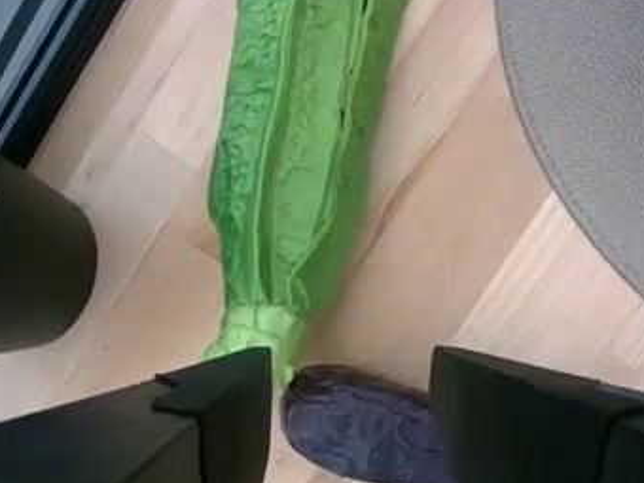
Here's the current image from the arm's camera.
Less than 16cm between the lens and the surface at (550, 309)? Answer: no
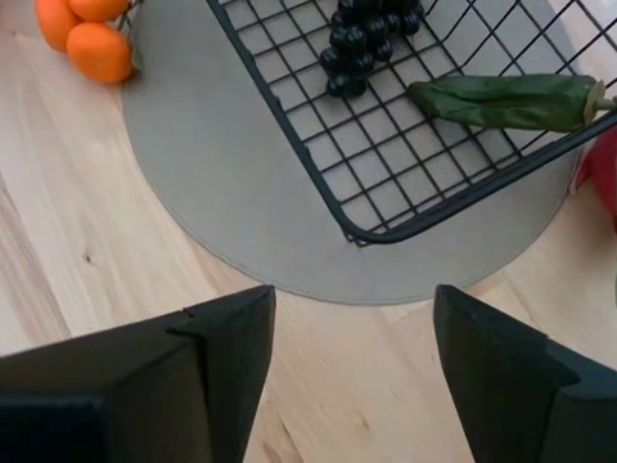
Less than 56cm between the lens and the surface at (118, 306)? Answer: yes
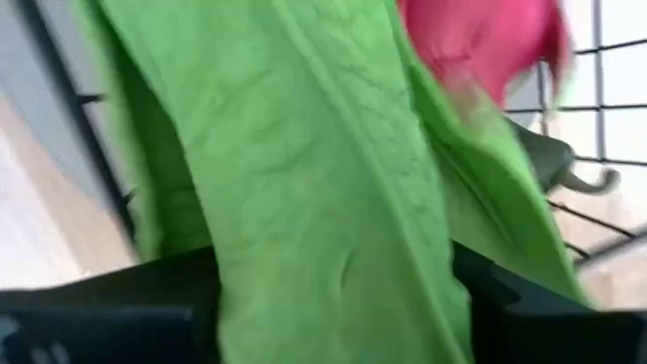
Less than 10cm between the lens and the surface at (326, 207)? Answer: yes
